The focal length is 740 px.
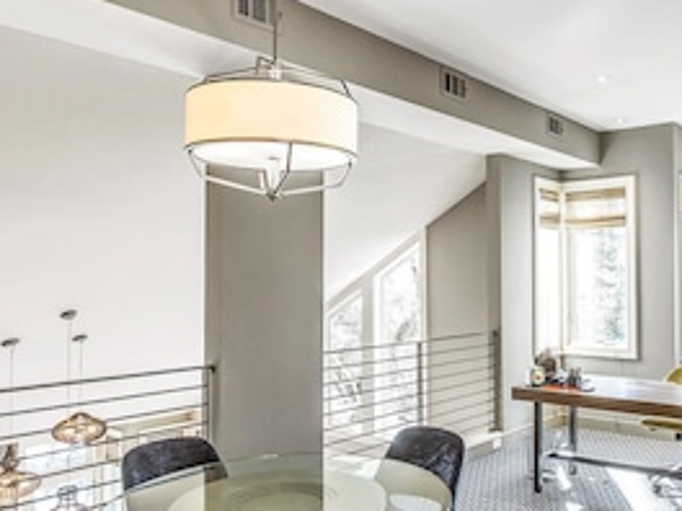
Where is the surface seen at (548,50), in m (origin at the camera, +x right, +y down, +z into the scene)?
(1.22, -1.18, 4.35)

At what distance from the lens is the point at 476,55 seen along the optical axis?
14.6 ft

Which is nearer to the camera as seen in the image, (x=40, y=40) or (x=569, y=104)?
(x=40, y=40)

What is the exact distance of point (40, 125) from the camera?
4138 mm

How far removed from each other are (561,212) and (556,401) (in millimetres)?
2901

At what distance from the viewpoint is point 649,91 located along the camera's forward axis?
17.3 feet

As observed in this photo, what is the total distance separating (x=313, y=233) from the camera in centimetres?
409

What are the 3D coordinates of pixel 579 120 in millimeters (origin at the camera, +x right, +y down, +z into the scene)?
(2049, -1132, 6294)

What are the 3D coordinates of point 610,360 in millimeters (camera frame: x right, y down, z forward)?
(2502, 977, 6612)

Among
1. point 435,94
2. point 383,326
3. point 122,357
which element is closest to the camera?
point 435,94

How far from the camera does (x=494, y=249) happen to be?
6171 mm

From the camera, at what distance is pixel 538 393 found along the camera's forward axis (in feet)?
15.2

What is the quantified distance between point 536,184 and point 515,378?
177 cm

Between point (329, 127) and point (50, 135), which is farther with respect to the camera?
point (50, 135)

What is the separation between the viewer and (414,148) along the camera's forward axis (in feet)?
20.0

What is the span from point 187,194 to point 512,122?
2.38m

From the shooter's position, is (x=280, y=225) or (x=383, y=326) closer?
(x=280, y=225)

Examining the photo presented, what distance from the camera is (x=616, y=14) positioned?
3785 mm

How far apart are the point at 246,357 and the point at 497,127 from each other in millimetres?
2525

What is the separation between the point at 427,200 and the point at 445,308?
1160mm

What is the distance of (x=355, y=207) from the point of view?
645 centimetres

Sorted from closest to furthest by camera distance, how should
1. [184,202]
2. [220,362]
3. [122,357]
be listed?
[220,362] < [184,202] < [122,357]

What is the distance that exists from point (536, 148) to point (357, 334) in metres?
3.23
